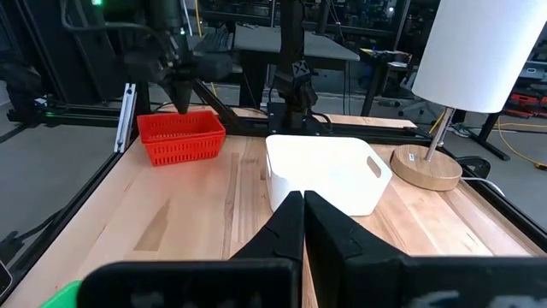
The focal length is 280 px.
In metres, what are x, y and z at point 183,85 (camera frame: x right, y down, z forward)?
(-0.150, -0.109, 0.435)

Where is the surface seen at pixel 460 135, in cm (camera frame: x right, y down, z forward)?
(221.7, -23.8, 335.8)

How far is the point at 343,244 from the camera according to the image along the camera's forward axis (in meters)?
0.064

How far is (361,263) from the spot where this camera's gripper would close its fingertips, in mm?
54

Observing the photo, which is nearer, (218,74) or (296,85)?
(218,74)

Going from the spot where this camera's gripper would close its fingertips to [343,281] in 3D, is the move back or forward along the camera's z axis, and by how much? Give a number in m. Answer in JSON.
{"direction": "back", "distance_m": 0.048}

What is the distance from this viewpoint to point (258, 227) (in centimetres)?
42.4

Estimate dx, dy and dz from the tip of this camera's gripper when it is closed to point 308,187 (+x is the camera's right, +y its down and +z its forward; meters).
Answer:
(0.034, 0.031, 0.314)

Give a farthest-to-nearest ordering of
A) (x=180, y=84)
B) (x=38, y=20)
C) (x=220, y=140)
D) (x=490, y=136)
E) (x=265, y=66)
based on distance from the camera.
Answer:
1. (x=490, y=136)
2. (x=38, y=20)
3. (x=265, y=66)
4. (x=220, y=140)
5. (x=180, y=84)

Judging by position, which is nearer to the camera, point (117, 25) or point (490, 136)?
point (117, 25)

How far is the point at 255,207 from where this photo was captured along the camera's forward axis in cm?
46.0

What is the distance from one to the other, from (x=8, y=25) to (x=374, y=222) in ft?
9.425

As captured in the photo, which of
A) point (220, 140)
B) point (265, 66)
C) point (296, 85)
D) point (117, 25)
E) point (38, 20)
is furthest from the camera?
point (38, 20)

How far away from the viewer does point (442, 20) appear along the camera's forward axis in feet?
1.563

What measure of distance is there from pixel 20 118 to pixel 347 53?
1.086 m

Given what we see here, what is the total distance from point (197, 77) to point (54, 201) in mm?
1677

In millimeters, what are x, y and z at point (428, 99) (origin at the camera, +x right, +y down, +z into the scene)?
(282, -104, 518)

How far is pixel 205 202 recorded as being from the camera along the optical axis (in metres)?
0.459

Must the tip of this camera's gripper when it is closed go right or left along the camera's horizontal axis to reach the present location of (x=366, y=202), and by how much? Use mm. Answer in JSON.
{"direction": "right", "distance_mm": 132}

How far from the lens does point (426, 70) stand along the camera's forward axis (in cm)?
51.6

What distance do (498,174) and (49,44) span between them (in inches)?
163.52

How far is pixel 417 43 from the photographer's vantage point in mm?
3424

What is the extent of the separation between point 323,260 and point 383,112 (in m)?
3.633

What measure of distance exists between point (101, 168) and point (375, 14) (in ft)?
12.557

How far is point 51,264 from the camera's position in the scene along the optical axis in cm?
33.1

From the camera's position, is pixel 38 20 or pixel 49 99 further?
pixel 38 20

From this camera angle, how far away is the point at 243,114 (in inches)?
30.91
